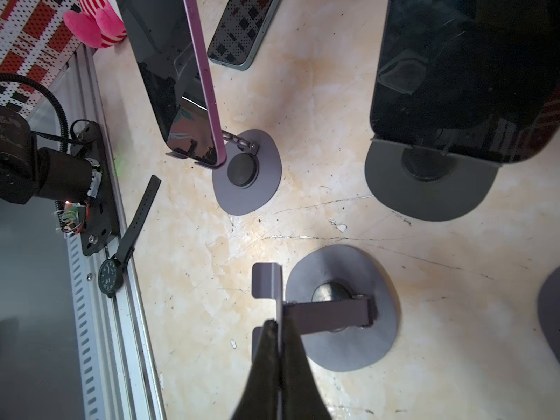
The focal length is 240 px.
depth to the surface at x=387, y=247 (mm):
178
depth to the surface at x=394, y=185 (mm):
181
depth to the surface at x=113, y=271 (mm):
297
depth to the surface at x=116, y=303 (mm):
304
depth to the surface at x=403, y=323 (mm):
167
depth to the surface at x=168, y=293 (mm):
267
